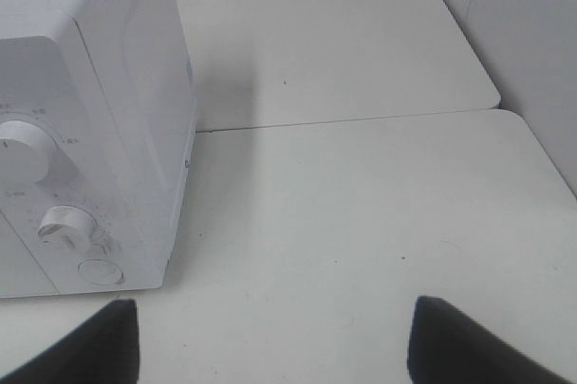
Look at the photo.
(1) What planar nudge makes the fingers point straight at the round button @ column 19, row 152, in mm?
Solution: left 149 mm, up 1 mm
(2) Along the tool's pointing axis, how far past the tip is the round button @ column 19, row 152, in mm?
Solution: 183 mm
